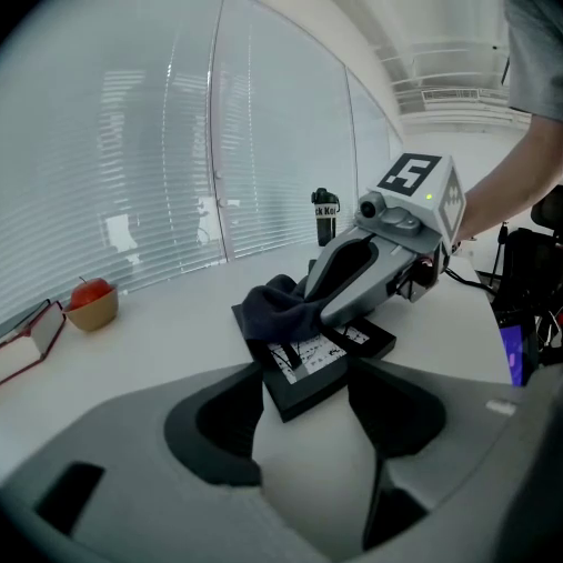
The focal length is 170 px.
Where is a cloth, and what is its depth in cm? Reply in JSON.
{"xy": [275, 312], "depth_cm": 14.8}
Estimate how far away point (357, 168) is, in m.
0.955
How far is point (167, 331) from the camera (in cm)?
17.8
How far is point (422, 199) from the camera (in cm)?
10.7
